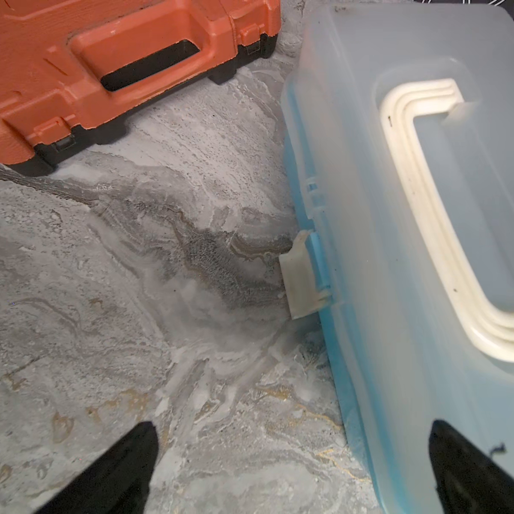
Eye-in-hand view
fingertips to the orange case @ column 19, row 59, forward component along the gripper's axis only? 17.2 cm.
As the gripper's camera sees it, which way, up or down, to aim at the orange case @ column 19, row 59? Up.
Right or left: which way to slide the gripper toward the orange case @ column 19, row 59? Left.
